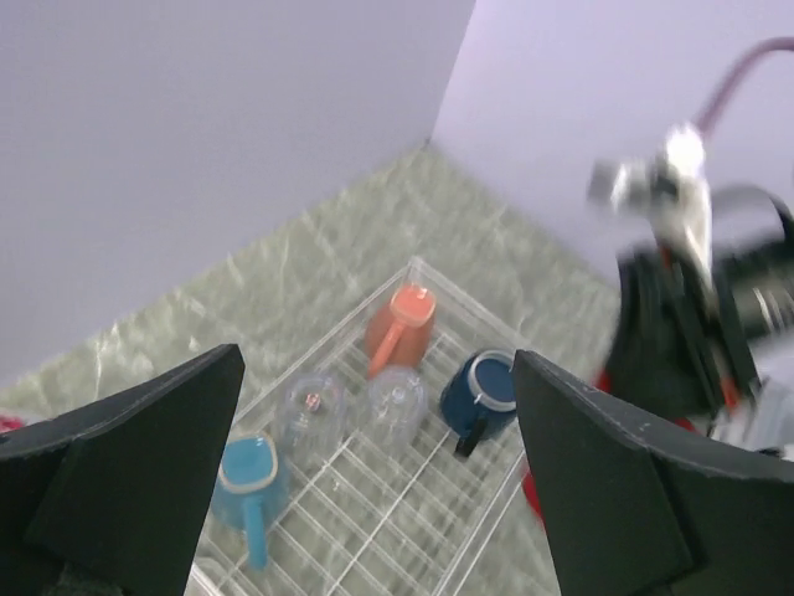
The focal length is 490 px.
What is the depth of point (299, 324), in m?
0.682
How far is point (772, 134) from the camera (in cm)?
64.4
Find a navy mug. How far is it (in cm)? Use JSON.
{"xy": [478, 400], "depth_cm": 53.5}
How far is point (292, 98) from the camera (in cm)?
62.0
